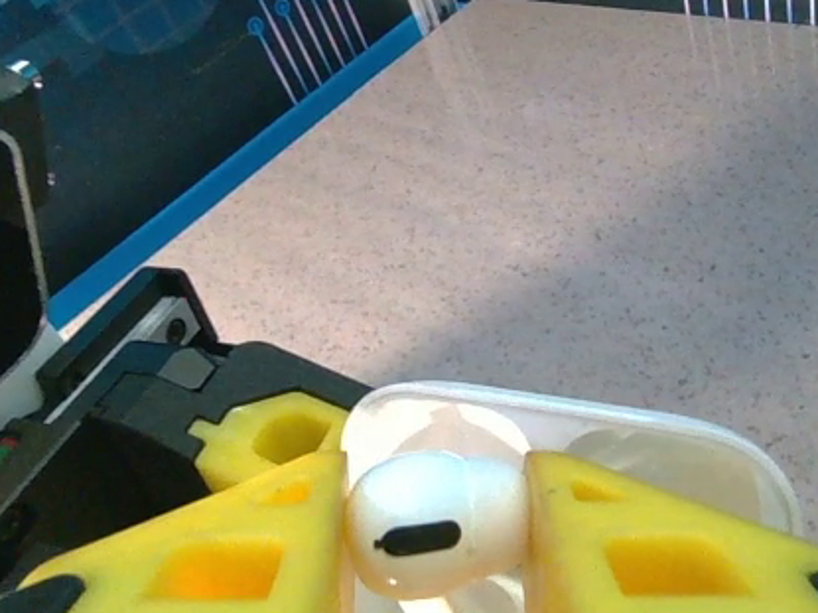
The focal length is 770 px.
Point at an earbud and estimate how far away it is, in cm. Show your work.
Pixel: (436, 517)
Edges: (434, 451), (441, 595)
Span in the image = √((441 − 434)² + (595 − 451)²) = 144 px
Real span ≈ 1.5 cm
Depth = focal length × real span ÷ span in the image = 770 × 1.5 ÷ 144 = 8.0 cm
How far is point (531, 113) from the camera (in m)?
0.65
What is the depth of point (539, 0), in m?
0.81
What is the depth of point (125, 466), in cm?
13.0
